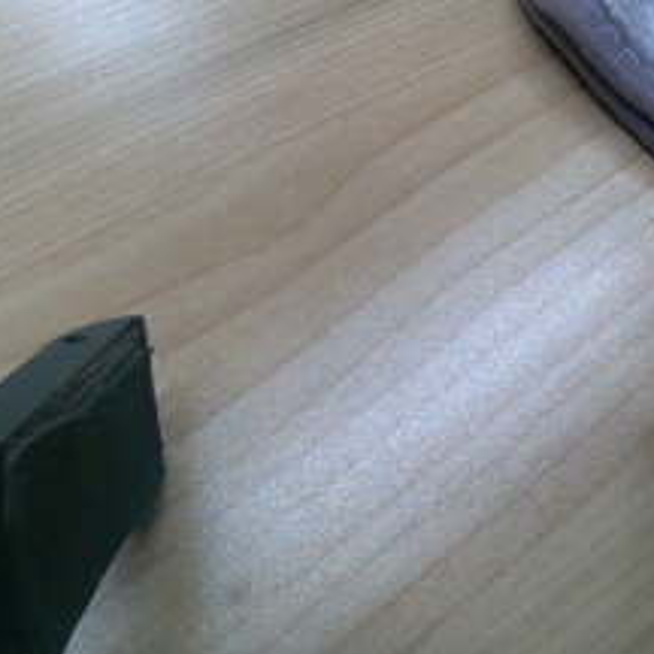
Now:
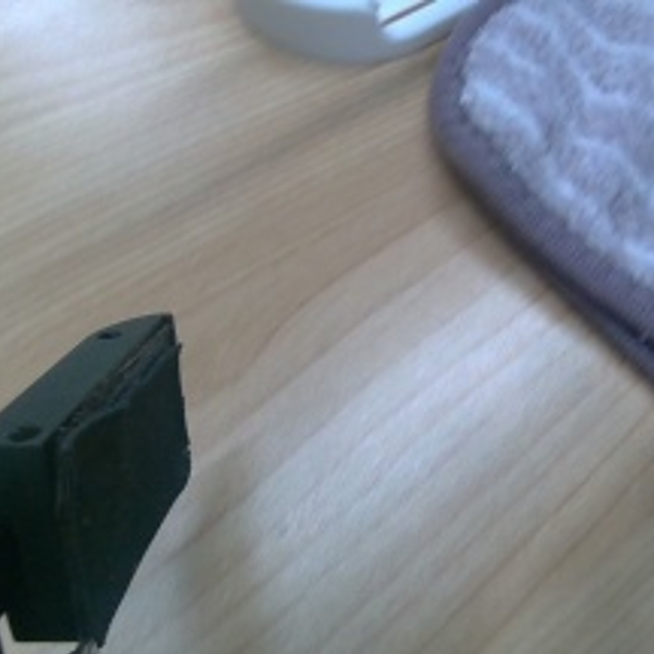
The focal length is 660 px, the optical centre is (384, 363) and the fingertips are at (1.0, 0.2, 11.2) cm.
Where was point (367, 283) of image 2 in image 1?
[445, 136]
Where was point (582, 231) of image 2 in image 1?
out of view
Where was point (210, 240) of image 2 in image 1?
[272, 89]
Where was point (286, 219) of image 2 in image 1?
[356, 71]
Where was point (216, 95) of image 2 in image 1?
out of view
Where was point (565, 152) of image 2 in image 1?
out of view
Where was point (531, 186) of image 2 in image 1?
[631, 33]
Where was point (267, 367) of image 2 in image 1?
[334, 216]
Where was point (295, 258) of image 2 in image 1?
[365, 110]
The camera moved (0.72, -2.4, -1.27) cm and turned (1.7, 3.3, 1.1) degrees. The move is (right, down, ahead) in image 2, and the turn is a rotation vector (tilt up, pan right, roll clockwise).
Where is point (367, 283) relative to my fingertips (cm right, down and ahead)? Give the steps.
Same point in image 1: (445, 136)
Lens distortion: small
With the camera's turn undone = (445, 136) rotated by (-1.7, -3.3, -1.1) degrees = (402, 158)
Shift in y = 158 − 283 = -125 px
Pixels from centre = 158 − 363 = -205 px
Depth = (focal length × move down − pixels from centre × move ahead) / shift = (660 × (-2.4) − (-205) × (-1.27)) / (-125) = (-1584 − 260.35) / (-125) = -1844.35 / (-125) = 14.8 cm
Right of the camera = (x − centre x) × depth / focal length = (367 − 384) × 14.8 / 660 = -0.4 cm
Down from the camera = (y − centre y) × depth / focal length = (283 − 363) × 14.8 / 660 = -1.8 cm
From the fingertips = (right, down, depth) − fingertips = (-0.4, -1.8, 14.8) − (1.0, 0.2, 11.2) = (-1.4, -2.0, 3.6) cm
Between the fingers? no
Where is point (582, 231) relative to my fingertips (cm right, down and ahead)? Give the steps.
Same point in image 1: out of view, so can't triangulate
Depth ≈ 15.4 cm
Right of the camera = (x − centre x) × depth / focal length = (582 − 384) × 15.4 / 660 = 4.6 cm
Down from the camera = (y − centre y) × depth / focal length = (231 − 363) × 15.4 / 660 = -3.1 cm
From the fingertips = (right, down, depth) − fingertips = (4.6, -3.1, 15.4) − (1.0, 0.2, 11.2) = (3.6, -3.3, 4.2) cm
Between the fingers? no
